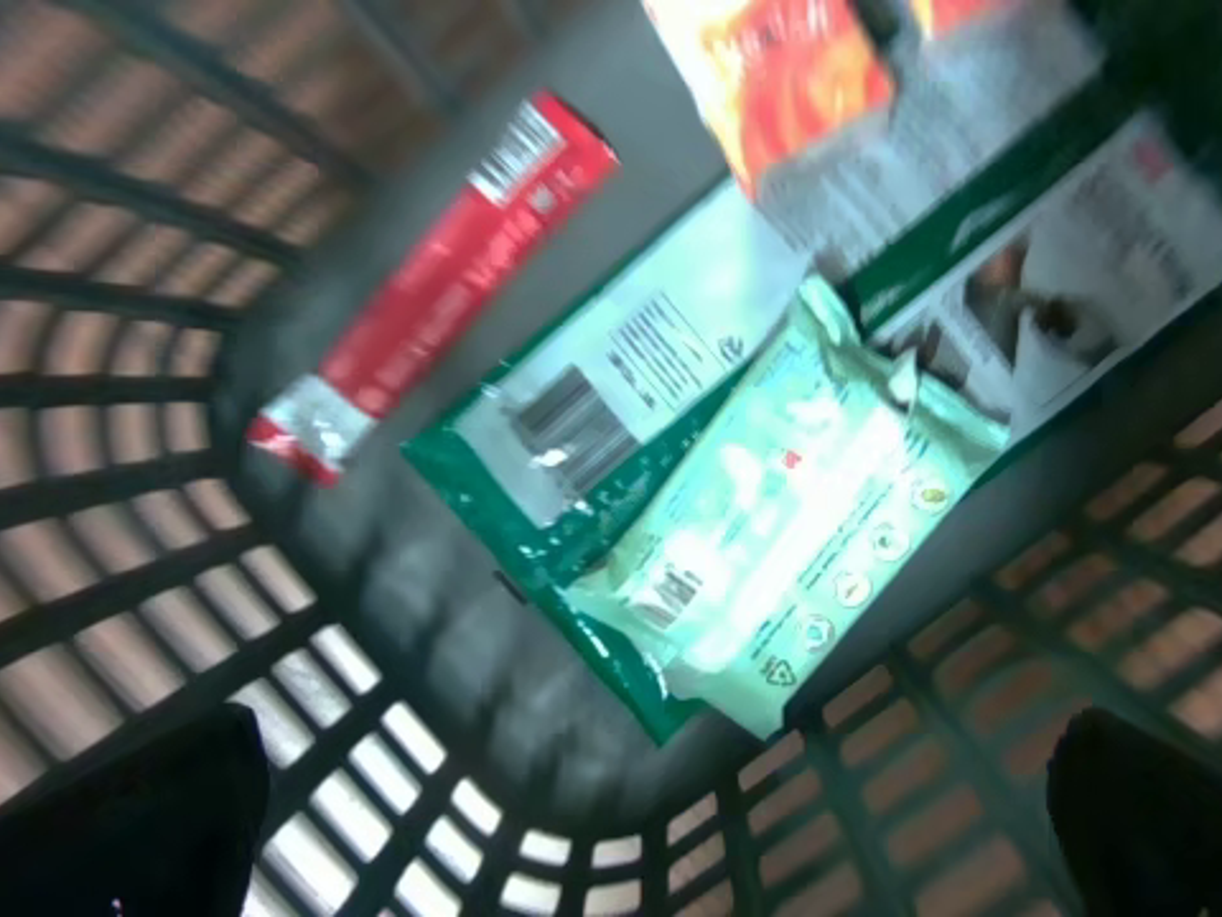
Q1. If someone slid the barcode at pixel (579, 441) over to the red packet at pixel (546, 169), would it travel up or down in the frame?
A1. up

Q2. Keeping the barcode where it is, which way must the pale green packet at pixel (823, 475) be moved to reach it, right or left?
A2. left

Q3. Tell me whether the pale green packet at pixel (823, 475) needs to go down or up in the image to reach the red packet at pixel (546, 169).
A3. up

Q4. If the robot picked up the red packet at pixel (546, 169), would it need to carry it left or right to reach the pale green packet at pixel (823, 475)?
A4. right

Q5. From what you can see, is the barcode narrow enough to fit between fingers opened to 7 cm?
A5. yes

